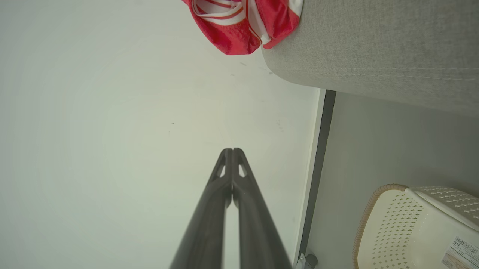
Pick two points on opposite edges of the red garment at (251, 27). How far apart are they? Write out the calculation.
Physical span ≈ 12.3 cm
Edge pixels: (199, 27), (296, 27)
Apparent span = 296 - 199 = 97 px
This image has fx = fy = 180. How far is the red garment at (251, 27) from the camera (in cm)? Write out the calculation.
Depth = focal length * physical span / apparent span = 180 * 12.3 / 97 = 22.8 cm
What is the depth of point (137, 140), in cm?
63.3
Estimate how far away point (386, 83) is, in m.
0.164
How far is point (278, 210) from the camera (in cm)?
85.3
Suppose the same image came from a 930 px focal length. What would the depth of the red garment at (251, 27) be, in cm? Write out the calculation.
Depth = focal length * physical span / apparent span = 930 * 12.3 / 97 = 117.9 cm
